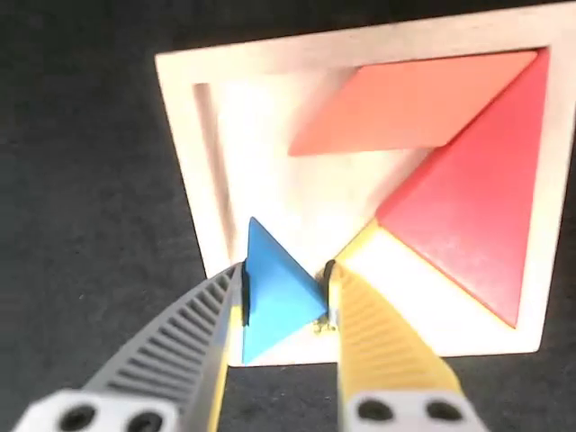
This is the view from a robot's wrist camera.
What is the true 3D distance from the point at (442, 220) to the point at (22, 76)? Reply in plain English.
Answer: Estimated: 14.5 centimetres.
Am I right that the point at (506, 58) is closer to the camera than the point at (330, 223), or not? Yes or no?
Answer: Yes
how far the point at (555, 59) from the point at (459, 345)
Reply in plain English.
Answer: 10.6 centimetres or so.
